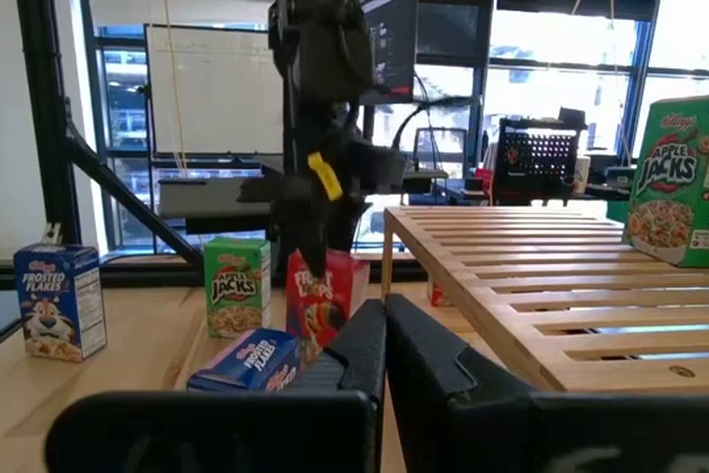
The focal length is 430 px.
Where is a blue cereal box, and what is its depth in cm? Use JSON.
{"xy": [57, 270], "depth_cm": 45.5}
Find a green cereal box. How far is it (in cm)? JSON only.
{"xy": [699, 129], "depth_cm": 29.7}
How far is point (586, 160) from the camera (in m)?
2.685
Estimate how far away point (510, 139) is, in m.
2.524
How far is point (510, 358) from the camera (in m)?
0.207
